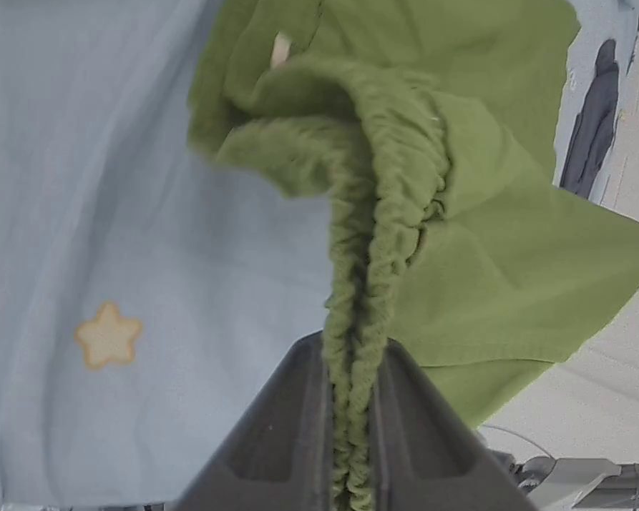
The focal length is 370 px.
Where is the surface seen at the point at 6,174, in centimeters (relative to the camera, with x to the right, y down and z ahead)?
(-12.4, -2.3, 12.0)

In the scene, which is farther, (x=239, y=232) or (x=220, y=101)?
(x=239, y=232)

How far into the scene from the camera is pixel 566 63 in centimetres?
41.3

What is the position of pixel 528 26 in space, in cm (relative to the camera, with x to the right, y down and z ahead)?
(20.7, -21.3, 27.9)

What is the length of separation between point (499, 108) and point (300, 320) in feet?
0.808

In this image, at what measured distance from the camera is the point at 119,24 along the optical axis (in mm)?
119

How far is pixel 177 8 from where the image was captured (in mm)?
129

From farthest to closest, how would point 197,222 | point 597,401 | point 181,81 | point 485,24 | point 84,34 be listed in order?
point 597,401
point 485,24
point 197,222
point 181,81
point 84,34

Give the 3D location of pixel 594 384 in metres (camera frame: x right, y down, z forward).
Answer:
(0.685, 0.378, 0.827)

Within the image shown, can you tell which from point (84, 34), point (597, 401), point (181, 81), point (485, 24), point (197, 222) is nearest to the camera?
point (84, 34)

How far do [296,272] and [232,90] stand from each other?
129 mm

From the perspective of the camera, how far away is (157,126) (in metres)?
0.149

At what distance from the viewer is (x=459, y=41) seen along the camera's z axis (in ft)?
0.689

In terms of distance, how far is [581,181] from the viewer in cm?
61.1

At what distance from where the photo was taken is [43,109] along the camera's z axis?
11.8cm

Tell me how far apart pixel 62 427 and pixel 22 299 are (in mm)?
80

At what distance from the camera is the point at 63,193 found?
0.449 ft

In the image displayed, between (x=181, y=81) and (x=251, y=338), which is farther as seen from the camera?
(x=251, y=338)

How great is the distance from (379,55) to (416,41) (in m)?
0.032

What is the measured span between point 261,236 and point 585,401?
1.030 m

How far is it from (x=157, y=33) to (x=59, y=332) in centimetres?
14.3

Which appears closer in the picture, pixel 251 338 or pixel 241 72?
pixel 241 72

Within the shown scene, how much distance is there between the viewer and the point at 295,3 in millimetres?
136
